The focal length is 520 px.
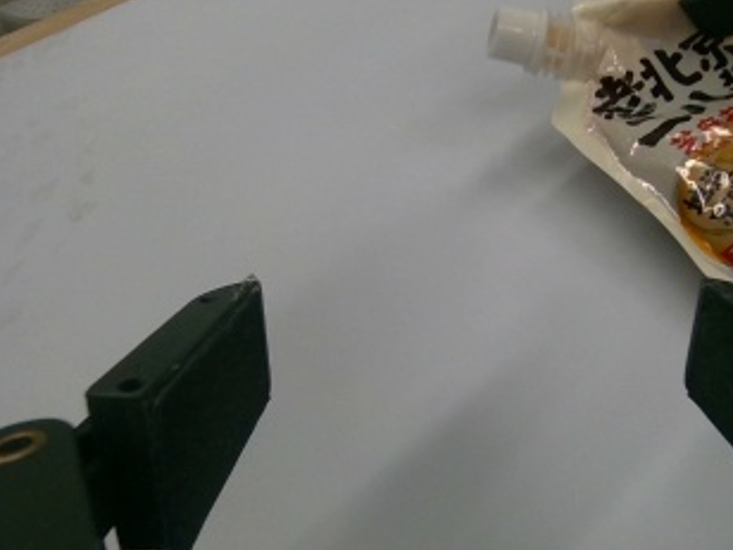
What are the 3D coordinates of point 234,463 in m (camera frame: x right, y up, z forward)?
(-0.021, -0.031, 0.087)

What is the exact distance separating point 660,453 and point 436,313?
78 millimetres

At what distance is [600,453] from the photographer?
135mm

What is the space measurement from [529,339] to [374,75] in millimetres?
164

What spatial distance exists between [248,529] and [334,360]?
0.178 feet

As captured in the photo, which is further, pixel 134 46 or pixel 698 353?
pixel 134 46

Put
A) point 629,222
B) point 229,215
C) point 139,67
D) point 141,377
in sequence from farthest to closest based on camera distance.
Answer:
point 139,67 > point 229,215 > point 629,222 > point 141,377

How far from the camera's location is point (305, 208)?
215 millimetres

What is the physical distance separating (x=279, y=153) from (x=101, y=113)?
0.380 ft

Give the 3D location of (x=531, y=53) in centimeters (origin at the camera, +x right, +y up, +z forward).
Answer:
(5.7, 7.6, 17.3)

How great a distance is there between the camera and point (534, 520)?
0.13m

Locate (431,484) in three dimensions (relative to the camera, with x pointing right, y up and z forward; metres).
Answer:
(0.018, -0.058, 0.142)

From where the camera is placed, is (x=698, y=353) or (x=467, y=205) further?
(x=467, y=205)

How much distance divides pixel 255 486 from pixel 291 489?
0.036 feet

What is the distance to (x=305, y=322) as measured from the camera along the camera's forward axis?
0.18 m

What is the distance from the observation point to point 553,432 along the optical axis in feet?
0.47

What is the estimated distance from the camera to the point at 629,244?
0.17m

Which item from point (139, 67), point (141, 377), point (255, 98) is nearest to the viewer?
point (141, 377)

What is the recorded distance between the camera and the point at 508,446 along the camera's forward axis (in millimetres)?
143

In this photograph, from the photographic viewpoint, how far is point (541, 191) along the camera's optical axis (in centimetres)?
19.3

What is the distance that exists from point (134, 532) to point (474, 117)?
0.20 metres

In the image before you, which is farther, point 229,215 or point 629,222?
point 229,215

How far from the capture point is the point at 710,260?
0.15 m
